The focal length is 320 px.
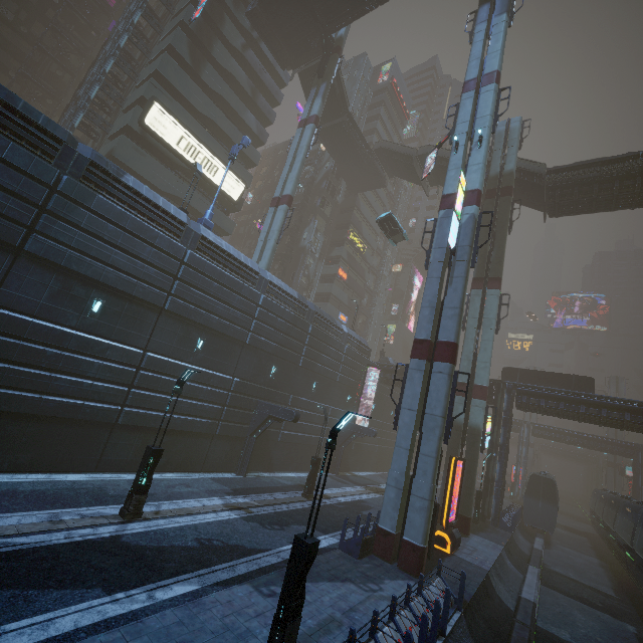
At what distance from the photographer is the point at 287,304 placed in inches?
1008

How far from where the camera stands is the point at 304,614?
29.7ft

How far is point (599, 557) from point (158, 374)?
43.5 m

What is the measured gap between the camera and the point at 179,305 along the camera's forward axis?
1766 centimetres

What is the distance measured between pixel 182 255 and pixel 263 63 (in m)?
32.9

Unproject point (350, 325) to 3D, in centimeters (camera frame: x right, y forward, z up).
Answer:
(447, 5016, -55)

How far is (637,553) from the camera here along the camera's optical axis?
798 inches

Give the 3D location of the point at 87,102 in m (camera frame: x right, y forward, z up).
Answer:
(-19.41, 26.72, 18.16)

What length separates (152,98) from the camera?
86.7 feet

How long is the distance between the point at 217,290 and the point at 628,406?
31.3 metres

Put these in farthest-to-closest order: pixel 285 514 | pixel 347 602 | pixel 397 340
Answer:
pixel 397 340
pixel 285 514
pixel 347 602

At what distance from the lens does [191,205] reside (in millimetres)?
30219

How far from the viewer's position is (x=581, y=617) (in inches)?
651

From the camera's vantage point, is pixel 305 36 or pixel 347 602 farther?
pixel 305 36

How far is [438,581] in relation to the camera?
38.7 feet

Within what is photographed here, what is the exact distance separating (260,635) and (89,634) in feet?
12.2

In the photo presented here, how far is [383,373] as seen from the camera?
3669 centimetres

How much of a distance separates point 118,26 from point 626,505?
6620 centimetres

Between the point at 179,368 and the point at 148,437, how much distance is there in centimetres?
384

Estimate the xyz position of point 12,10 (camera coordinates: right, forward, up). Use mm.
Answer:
(-37957, 39500, 38204)

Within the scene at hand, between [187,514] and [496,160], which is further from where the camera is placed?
[496,160]

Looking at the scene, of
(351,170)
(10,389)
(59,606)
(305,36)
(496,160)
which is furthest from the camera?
(351,170)

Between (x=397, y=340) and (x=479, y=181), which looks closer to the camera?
(x=479, y=181)
